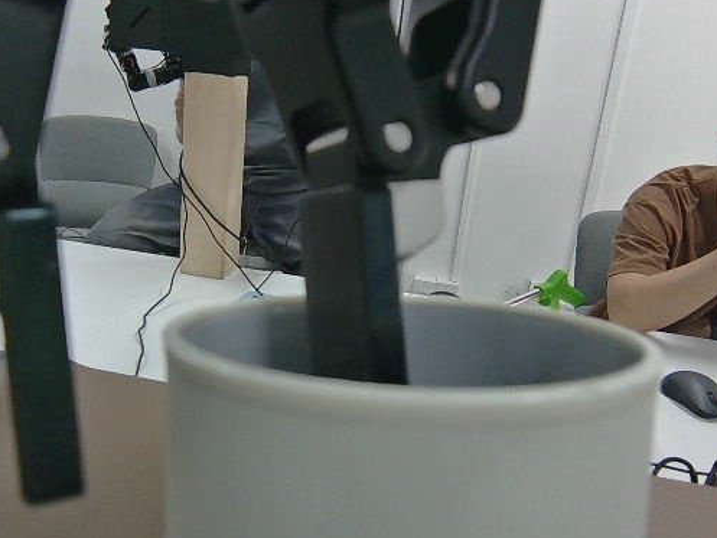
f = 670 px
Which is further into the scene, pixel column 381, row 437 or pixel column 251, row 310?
Pixel column 251, row 310
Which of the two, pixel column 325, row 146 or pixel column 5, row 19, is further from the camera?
Pixel column 325, row 146
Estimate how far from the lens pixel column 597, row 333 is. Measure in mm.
161 mm
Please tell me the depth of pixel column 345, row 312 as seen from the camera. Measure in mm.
140 mm
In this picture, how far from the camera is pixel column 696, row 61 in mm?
2277 mm
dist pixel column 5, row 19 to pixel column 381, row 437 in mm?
87 mm
